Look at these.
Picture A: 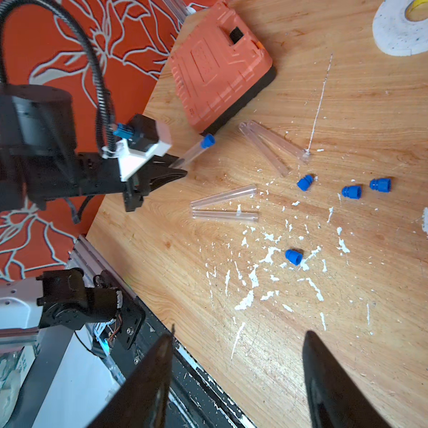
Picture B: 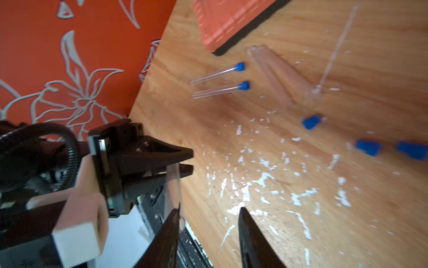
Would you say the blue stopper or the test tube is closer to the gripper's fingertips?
blue stopper
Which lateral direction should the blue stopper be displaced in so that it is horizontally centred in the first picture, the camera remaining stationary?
left
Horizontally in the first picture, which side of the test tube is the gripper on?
left
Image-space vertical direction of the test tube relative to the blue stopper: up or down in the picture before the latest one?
up
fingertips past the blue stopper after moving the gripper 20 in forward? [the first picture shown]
Yep
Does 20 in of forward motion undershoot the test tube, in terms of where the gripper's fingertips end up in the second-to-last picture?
Nope
